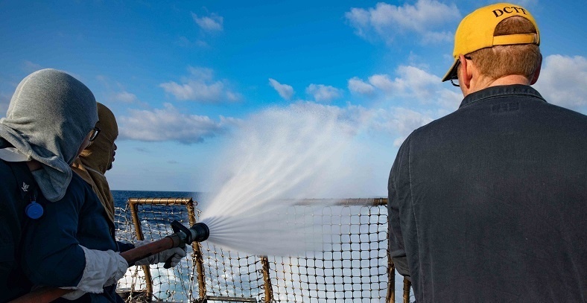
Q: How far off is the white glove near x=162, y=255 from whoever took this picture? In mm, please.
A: It's 1998 millimetres away.
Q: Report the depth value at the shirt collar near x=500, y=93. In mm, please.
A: Roughly 1223 millimetres.
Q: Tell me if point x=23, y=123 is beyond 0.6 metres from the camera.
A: Yes.
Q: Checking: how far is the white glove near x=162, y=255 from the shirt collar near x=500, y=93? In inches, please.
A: ~54.2 inches
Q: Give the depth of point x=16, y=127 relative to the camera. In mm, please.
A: I'd estimate 1390 millimetres.
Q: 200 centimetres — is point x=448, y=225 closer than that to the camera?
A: Yes.
